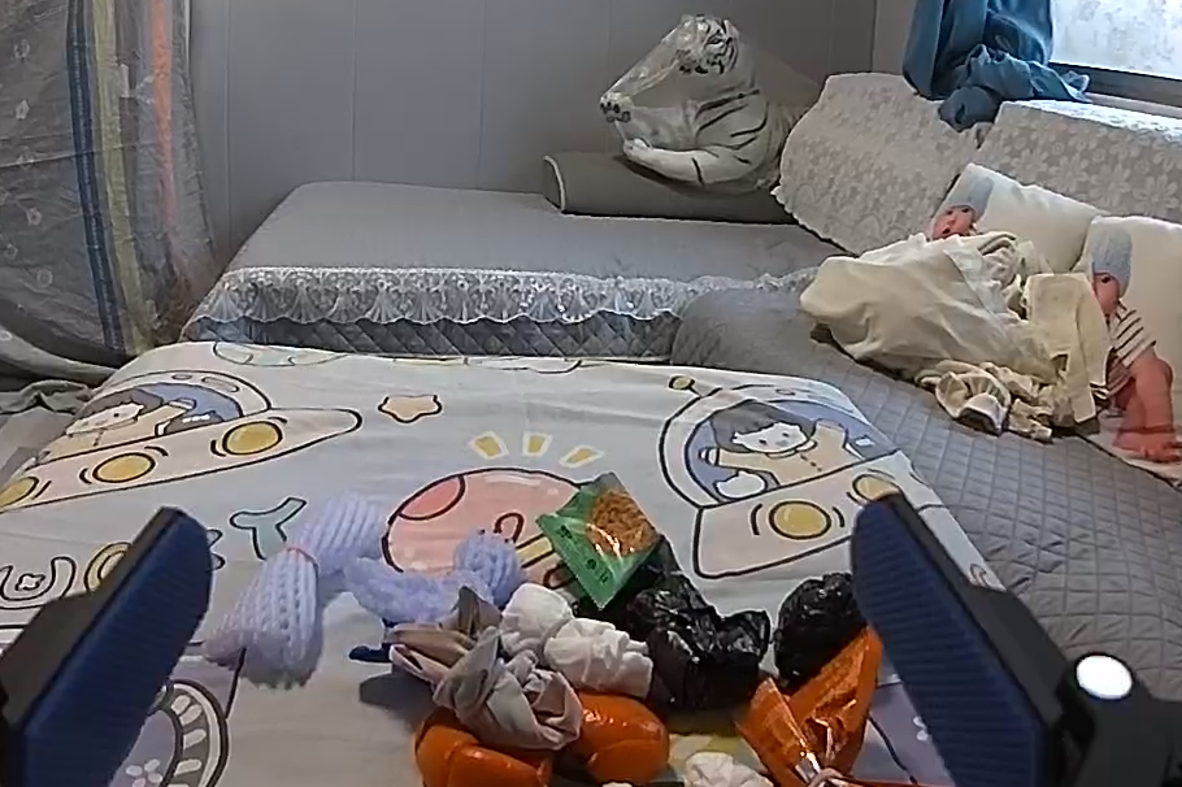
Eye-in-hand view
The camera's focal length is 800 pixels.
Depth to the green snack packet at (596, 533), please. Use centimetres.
46.6 centimetres
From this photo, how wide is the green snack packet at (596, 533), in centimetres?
5.6 centimetres
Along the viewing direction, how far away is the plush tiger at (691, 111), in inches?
91.4 inches
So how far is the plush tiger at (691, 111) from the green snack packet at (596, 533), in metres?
2.025 metres
